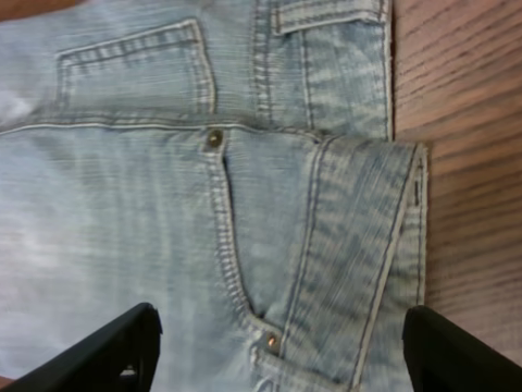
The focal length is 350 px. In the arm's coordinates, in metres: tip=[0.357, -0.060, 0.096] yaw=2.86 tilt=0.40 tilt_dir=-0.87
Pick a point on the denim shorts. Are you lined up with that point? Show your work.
Denim shorts: at (173, 170)
Going straight down, the gripper lands at: (342, 227)
Gap right in the image ≈ -0.105 m
Gap up in the image ≈ 0.023 m
Image right, in the arm's axes = (cos(yaw), sin(yaw)) = (cos(2.86), sin(2.86)) = (-0.961, 0.278)
Image up, in the arm's axes = (-sin(yaw), cos(yaw)) = (-0.278, -0.961)
Move = gap right × image right + gap up × image up = -0.105 × (-0.961, 0.278) + 0.023 × (-0.278, -0.961) = (0.095, -0.051) m
Target = tip + move = (0.357, -0.060) + (0.095, -0.051) = (0.452, -0.111) m
Length of the move = √(0.095² + (-0.051)²) = 0.108 m
Lined up (within 0.02 m)? 0.108 ≥ 0.02, so no
